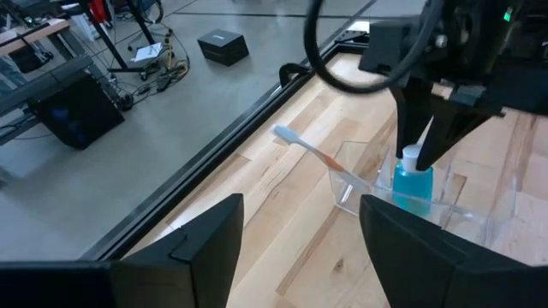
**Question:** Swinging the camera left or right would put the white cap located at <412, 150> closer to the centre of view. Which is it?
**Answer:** right

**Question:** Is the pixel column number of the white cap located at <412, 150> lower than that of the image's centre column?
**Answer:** no

